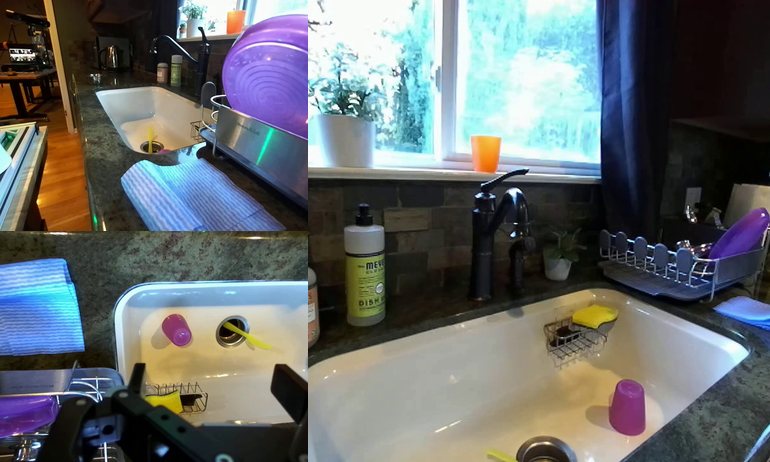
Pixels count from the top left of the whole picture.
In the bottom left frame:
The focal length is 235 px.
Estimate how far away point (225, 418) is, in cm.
68.4
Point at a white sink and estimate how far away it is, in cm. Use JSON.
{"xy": [207, 359], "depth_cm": 78.6}
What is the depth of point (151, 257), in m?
0.41
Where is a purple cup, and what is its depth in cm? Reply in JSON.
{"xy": [175, 327], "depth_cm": 64.0}
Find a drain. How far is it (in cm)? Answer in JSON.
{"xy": [226, 338], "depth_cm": 77.5}
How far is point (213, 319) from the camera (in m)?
0.73
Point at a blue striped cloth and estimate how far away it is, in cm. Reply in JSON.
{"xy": [31, 317], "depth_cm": 41.8}
